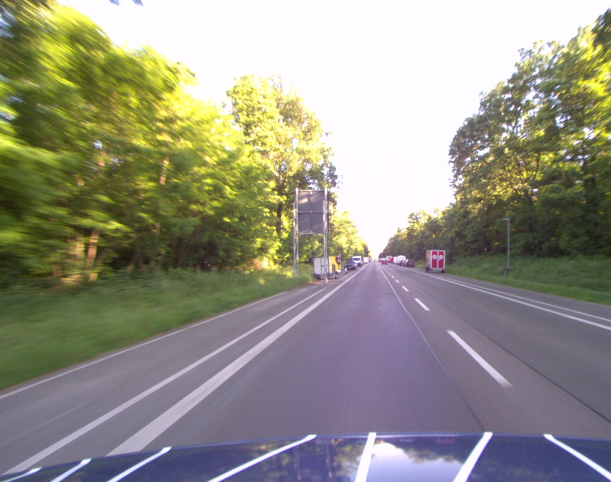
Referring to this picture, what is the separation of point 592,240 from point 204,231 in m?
29.2

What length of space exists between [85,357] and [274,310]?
6102 mm

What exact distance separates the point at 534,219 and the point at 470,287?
25.7m

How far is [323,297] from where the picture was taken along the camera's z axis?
1547 centimetres

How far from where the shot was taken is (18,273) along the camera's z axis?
44.2ft

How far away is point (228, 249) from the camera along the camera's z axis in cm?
2508

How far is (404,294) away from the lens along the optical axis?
563 inches

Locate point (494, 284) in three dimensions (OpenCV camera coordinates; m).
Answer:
(11.89, 2.68, 19.37)

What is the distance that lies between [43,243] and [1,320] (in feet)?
15.7

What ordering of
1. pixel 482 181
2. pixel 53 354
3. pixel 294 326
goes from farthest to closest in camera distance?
1. pixel 482 181
2. pixel 294 326
3. pixel 53 354

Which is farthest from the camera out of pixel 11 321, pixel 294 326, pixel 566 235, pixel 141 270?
pixel 566 235

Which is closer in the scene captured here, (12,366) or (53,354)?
(12,366)

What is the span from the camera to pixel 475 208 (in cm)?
4036

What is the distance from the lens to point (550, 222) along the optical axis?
1156 inches

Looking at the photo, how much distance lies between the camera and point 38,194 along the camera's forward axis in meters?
11.6

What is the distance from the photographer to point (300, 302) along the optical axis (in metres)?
14.3

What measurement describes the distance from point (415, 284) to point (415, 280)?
3948 mm

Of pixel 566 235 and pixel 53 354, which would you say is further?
pixel 566 235

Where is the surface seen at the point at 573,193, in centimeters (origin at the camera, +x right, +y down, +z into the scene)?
(2059, -377, 2290)

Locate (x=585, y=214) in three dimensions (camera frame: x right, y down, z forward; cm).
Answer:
(2323, -227, 2440)

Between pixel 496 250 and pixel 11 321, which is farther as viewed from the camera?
pixel 496 250

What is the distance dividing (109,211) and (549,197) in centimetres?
2930

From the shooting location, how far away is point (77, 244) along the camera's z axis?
16.2 meters
